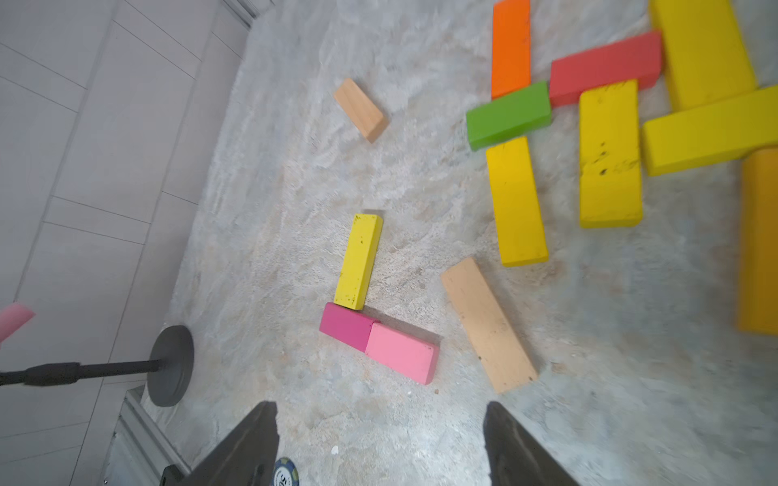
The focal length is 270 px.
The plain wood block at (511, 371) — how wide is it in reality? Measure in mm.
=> 30 millimetres.
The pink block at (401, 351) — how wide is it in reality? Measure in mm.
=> 30 millimetres.
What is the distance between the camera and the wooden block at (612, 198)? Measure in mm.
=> 174 millimetres.
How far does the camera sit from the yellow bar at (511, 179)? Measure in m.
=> 0.208 metres.
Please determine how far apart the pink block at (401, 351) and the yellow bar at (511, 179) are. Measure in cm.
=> 15.5 centimetres.
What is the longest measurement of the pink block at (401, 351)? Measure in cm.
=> 6.2 centimetres.
